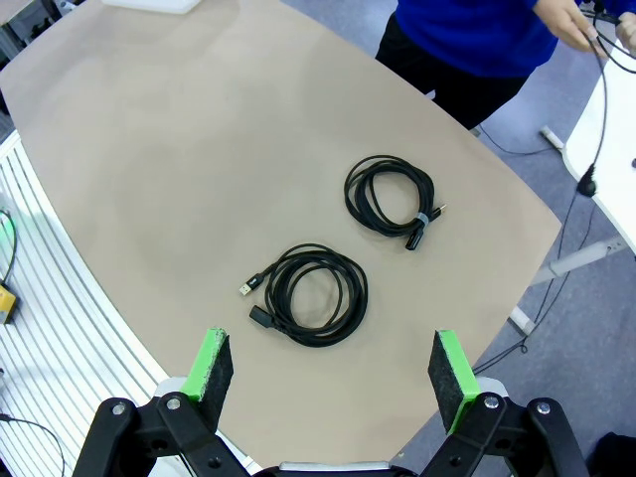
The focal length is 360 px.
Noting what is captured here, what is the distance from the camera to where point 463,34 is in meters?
0.57

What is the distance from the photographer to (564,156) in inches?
23.12

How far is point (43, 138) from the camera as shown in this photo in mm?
528

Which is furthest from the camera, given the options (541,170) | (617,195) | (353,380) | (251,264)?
(541,170)

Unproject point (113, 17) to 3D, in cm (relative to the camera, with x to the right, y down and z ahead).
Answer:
(-48.6, -54.4, 62.9)

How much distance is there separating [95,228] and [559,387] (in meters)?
1.75

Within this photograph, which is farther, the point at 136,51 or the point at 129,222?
the point at 136,51

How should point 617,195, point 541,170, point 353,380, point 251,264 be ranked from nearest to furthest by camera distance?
point 353,380 < point 251,264 < point 617,195 < point 541,170

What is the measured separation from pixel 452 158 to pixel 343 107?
197 mm

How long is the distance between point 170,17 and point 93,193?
1.413 feet

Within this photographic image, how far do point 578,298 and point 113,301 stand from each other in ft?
5.86

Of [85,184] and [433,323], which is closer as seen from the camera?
[433,323]

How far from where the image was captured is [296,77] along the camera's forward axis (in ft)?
1.89

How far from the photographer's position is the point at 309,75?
0.58 metres

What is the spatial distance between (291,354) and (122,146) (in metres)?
0.43

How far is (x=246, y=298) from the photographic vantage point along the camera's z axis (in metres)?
0.47

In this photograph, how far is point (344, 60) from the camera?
1.950ft

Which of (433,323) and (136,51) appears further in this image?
(136,51)

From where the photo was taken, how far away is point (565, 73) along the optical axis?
1806mm

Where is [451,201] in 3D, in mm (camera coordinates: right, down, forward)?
(204, -69, 524)

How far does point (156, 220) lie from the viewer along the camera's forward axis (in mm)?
494

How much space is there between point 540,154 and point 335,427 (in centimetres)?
178.6

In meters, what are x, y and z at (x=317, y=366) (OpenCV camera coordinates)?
(-0.001, 0.155, 0.450)
